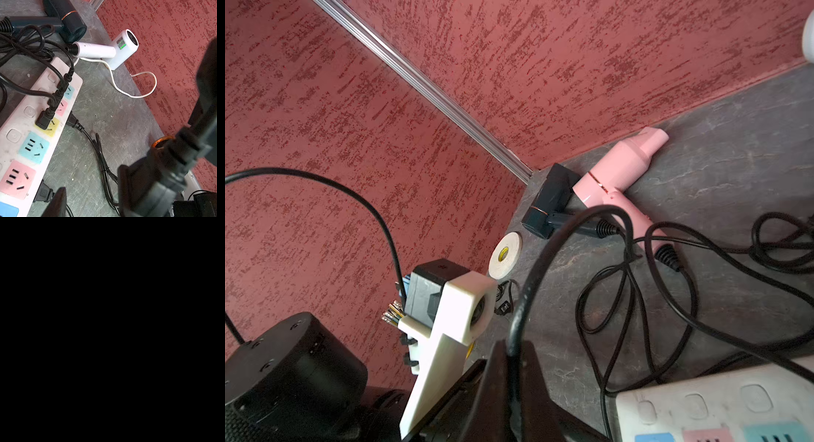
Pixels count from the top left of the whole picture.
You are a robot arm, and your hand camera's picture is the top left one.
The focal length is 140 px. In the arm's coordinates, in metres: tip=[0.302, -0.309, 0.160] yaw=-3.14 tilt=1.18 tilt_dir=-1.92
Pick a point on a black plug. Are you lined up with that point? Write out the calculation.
Black plug: pixel (44, 121)
Spot straight below the gripper: (93, 192)
Gap right in the picture ≈ -0.008 m
Gap up in the picture ≈ 0.098 m
Picture right, in the arm's axes = (cos(yaw), sin(yaw)) = (cos(-3.14), sin(-3.14)) = (-1.000, -0.002)
Picture up, in the arm's axes = (-sin(yaw), cos(yaw)) = (0.002, -1.000)
Move = gap right × picture right + gap up × picture up = -0.008 × (-1.000, -0.002) + 0.098 × (0.002, -1.000) = (0.008, -0.098) m
New position = tip + move = (0.302, -0.309) + (0.008, -0.098) = (0.310, -0.407) m
Length of the move = √(0.008² + (-0.098)²) = 0.098 m
Lined up (within 0.02 m)? 0.098 ≥ 0.02, so no
